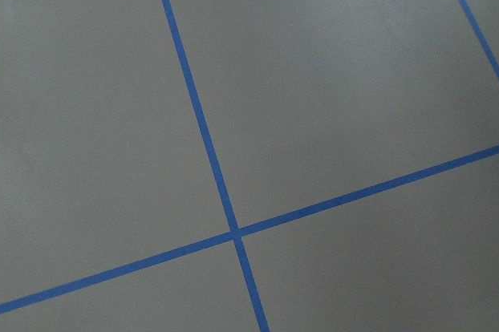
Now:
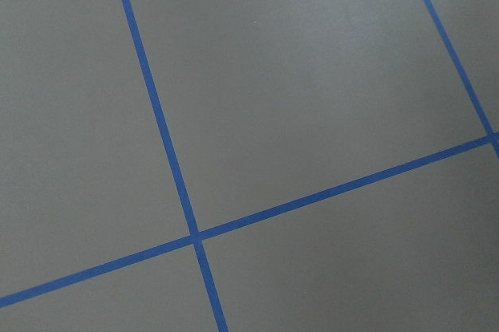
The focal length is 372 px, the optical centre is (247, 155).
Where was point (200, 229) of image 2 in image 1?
[239, 226]
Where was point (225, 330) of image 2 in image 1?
[265, 324]
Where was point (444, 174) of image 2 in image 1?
[481, 175]
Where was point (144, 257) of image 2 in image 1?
[186, 252]
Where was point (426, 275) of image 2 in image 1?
[463, 275]
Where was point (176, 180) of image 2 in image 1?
[216, 177]
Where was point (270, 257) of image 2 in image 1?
[308, 254]
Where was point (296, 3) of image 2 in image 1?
[332, 5]
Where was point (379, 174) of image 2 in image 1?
[416, 174]
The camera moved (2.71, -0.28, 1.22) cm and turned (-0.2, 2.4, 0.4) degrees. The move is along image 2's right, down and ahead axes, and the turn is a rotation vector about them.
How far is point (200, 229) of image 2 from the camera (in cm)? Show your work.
In image 1: (239, 226)
Lens distortion: small
Without the rotation = (239, 226) rotated by (0.2, -2.4, -0.4) degrees = (224, 225)
Disparity in x = 224 - 200 = 24 px
Pixels from centre = 224 - 247 = -23 px
Depth = (focal length * move right - pixels from centre * move ahead) / disparity = (372 * 2.71 - (-23) * 1.22) / 24 = (1008.12 - (-28.06)) / 24 = 1036.18 / 24 = 43.2 cm
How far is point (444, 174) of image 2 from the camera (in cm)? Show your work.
In image 1: (481, 175)
Lens distortion: small
Without the rotation = (481, 175) rotated by (0.2, -2.4, -0.4) degrees = (460, 172)
Disparity in x = 460 - 444 = 16 px
Pixels from centre = 460 - 247 = 213 px
Depth = (focal length * move right - pixels from centre * move ahead) / disparity = (372 * 2.71 - 213 * 1.22) / 16 = (1008.12 - 259.86) / 16 = 748.26 / 16 = 46.8 cm
